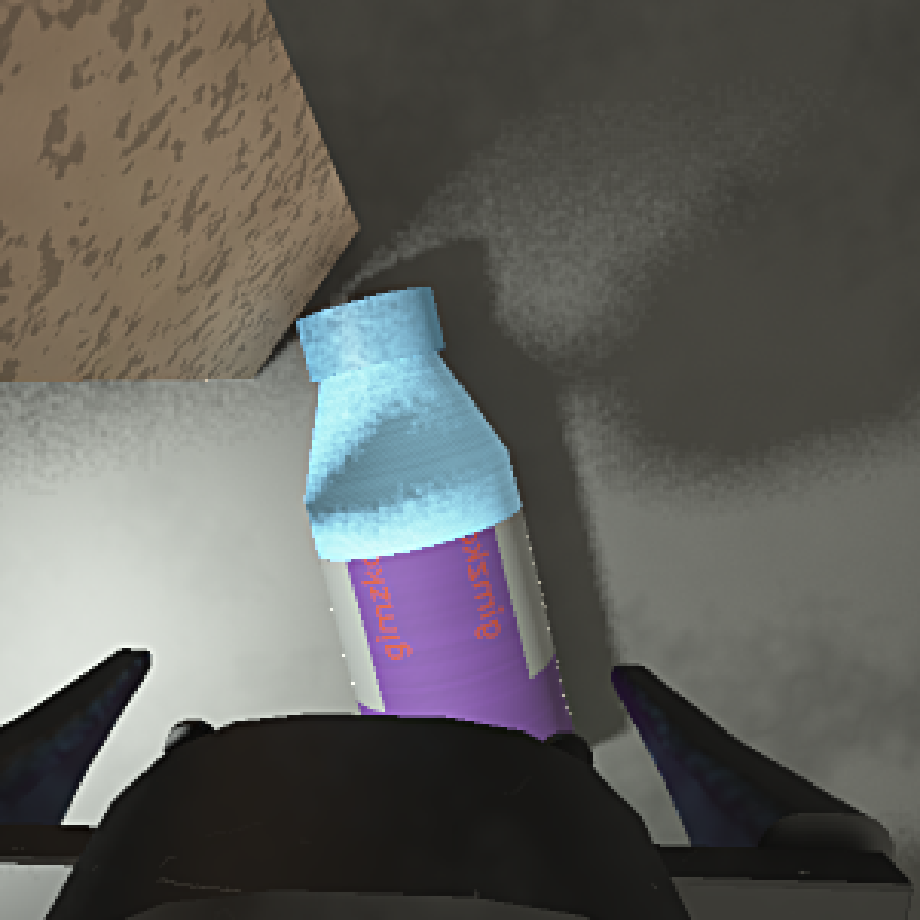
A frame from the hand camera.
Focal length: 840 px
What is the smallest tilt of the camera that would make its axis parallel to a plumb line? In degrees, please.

6

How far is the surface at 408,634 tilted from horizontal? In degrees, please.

16

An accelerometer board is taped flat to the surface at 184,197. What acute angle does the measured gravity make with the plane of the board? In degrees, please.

0

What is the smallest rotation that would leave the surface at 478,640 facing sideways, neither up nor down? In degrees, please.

72

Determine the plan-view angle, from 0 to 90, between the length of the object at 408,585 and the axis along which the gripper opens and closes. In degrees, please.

74

